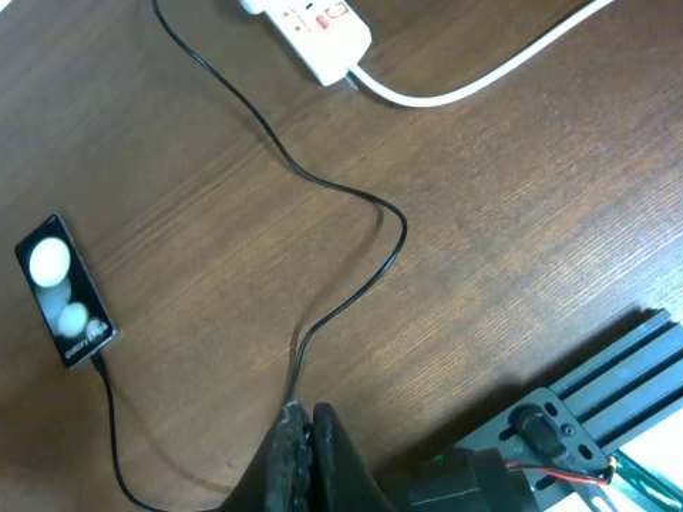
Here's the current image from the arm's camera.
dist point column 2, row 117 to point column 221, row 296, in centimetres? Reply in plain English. A string stretched from point column 2, row 117 to point column 221, row 296 would measure 39.5 centimetres.
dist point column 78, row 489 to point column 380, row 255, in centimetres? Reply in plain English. A string stretched from point column 78, row 489 to point column 380, row 255 would measure 38.2 centimetres.
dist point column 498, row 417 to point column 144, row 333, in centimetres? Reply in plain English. A string stretched from point column 498, row 417 to point column 144, row 333 would measure 33.8 centimetres.
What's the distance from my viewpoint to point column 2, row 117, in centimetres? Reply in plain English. In this image, the depth of point column 2, row 117 is roughly 55.5 centimetres.
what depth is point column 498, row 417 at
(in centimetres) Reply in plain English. Along the camera's viewing axis, point column 498, row 417 is 35.4 centimetres out.
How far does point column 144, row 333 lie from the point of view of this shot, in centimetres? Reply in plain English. In this image, the depth of point column 144, row 333 is roughly 45.9 centimetres.
